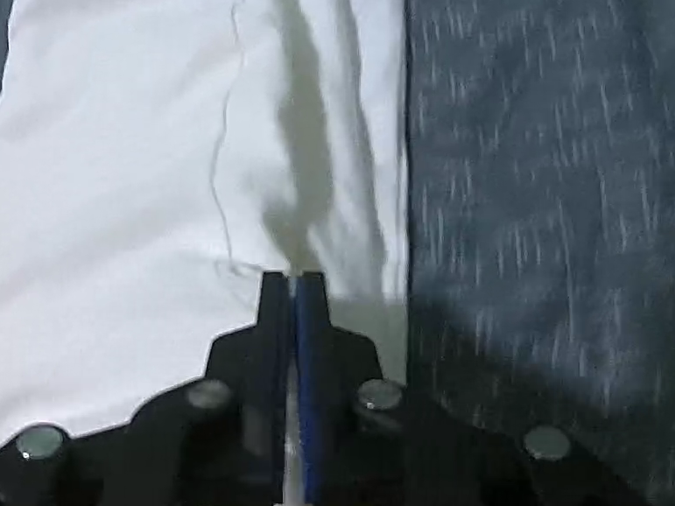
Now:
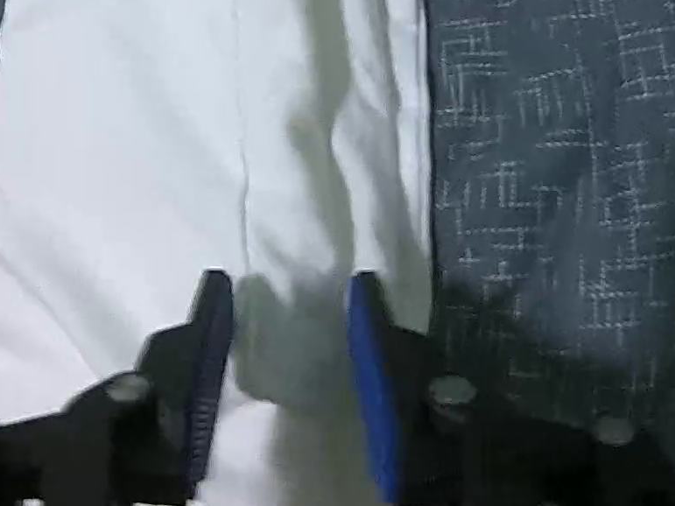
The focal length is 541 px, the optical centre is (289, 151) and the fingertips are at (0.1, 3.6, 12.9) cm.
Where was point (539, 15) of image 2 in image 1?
[521, 158]
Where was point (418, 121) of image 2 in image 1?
[396, 270]
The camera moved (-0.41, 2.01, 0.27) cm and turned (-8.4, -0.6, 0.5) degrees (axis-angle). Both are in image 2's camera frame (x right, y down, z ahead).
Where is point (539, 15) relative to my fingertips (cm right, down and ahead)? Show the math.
Same point in image 1: (521, 158)
Lens distortion: too large to triangulate
Depth by eye ≈ 14.4 cm
Right of the camera ≈ 7.4 cm
Down from the camera ≈ -4.0 cm
Offset = (right, down, depth) − fingertips = (7.4, -4.0, 14.4) − (0.1, 3.6, 12.9) = (7.3, -7.6, 1.5) cm
Between the fingers? no
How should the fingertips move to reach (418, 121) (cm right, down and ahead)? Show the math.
Same point in image 1: (396, 270)
Lens distortion: too large to triangulate
Depth by eye ≈ 15.1 cm
Right of the camera = (x − centre x) × depth ÷ focal length = (418 − 289) × 15.1 ÷ 541 = 3.6 cm
Down from the camera = (y − centre y) × depth ÷ focal length = (121 − 151) × 15.1 ÷ 541 = -0.8 cm
Offset = (right, down, depth) − fingertips = (3.6, -0.8, 15.1) − (0.1, 3.6, 12.9) = (3.5, -4.4, 2.2) cm
Between the fingers? no
